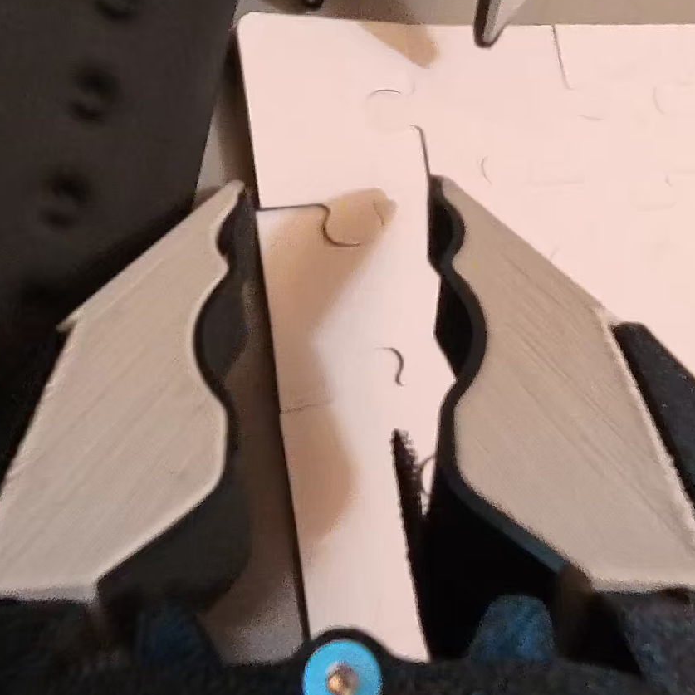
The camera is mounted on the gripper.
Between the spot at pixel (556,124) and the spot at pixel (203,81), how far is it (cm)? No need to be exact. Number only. 10
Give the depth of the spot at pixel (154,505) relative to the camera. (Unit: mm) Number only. 72
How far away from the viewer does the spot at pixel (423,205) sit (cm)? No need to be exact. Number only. 17
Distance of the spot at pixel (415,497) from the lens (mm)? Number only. 167
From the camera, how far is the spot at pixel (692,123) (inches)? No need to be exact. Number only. 8
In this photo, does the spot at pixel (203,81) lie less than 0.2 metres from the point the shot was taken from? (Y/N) Y
